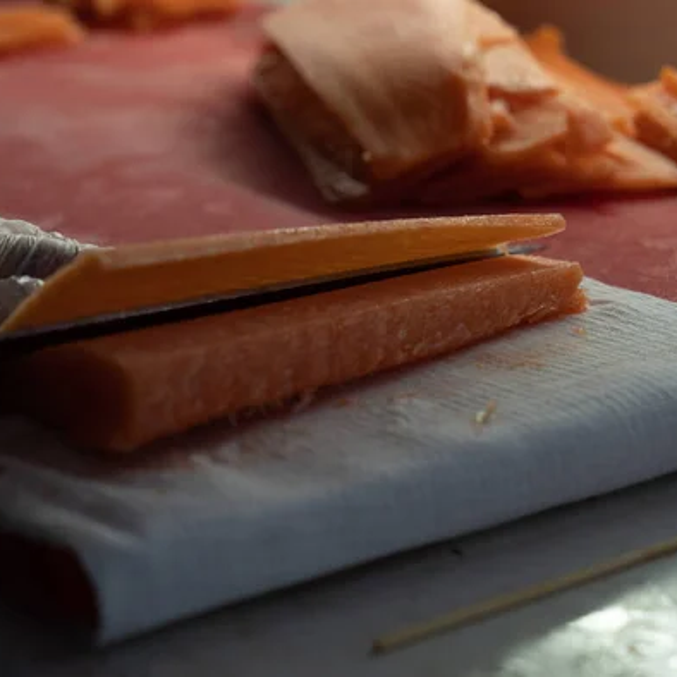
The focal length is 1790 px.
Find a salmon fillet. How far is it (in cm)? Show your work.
Position in the image: (286, 349)
Edges: (28, 406), (579, 277)
Size in pixels = sqrt((579 - 28)^2 + (406 - 277)^2) = 566 px
True size ≈ 18.4 cm
Distance = focal length * true size / size in pixels = 1790 * 18.4 / 566 = 58.2 cm
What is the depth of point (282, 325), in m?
0.585
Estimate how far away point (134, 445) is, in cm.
55.2
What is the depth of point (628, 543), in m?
0.594
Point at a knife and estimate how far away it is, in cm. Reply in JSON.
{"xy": [162, 315], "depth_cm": 58.7}
